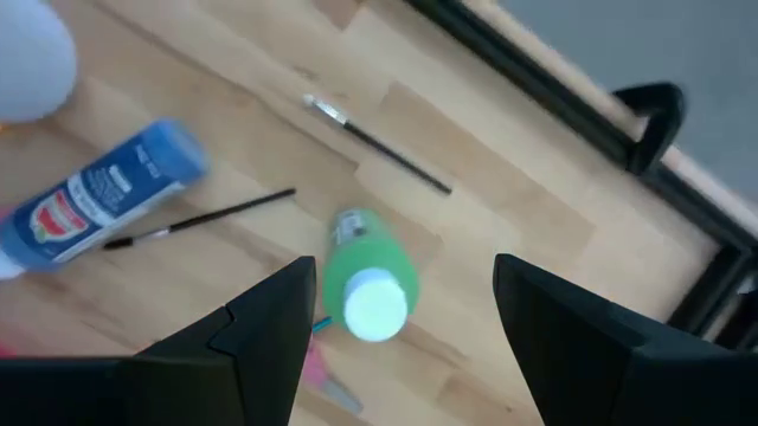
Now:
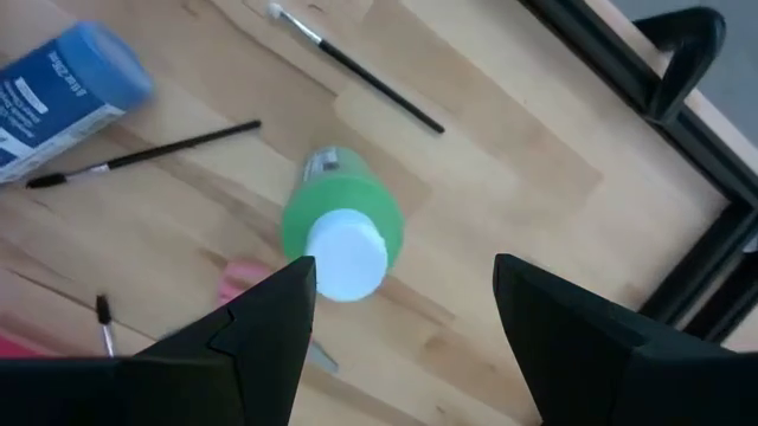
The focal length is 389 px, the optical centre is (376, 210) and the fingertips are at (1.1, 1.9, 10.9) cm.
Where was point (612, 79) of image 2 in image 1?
[598, 144]
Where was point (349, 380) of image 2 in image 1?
[372, 420]
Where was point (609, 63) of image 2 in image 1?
[592, 130]
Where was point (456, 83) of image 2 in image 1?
[459, 151]
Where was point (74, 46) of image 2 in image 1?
[155, 140]
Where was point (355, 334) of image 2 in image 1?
[378, 376]
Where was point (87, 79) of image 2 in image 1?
[162, 165]
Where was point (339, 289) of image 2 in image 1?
[364, 333]
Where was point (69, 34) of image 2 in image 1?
[151, 131]
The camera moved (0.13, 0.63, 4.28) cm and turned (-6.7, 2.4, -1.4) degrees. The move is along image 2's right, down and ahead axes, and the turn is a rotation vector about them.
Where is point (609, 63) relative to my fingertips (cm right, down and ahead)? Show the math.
Same point in image 1: (592, 130)
Lens distortion: small
Without the rotation = (592, 130) rotated by (6.7, -2.4, 1.4) degrees = (580, 89)
Parallax in x = 580 - 609 = -29 px
Pixels from centre = 580 - 376 = 204 px
Depth = (focal length * move right - pixels from centre * move ahead) / parallax = (389 * 0.13 - 204 * 4.28) / (-29) = (50.57 - 873.12) / (-29) = -822.55 / (-29) = 28.4 cm
Right of the camera ≈ 17.3 cm
Down from the camera ≈ -10.9 cm
Offset = (right, down, depth) - fingertips = (17.3, -10.9, 28.4) - (1.1, 1.9, 10.9) = (16.2, -12.8, 17.5) cm
Between the fingers? no
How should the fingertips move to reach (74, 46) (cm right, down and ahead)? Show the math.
Same point in image 1: (155, 140)
Lens distortion: small
Without the rotation = (155, 140) rotated by (6.7, -2.4, 1.4) degrees = (128, 83)
Parallax in x = 128 - 74 = 54 px
Pixels from centre = 128 - 376 = -248 px
Depth = (focal length * move right - pixels from centre * move ahead) / parallax = (389 * 0.13 - (-248) * 4.28) / 54 = (50.57 - (-1061.44)) / 54 = 1112.01 / 54 = 20.6 cm
Right of the camera ≈ -16.3 cm
Down from the camera ≈ -8.8 cm
Offset = (right, down, depth) - fingertips = (-16.3, -8.8, 20.6) - (1.1, 1.9, 10.9) = (-17.4, -10.7, 9.7) cm
Between the fingers? no
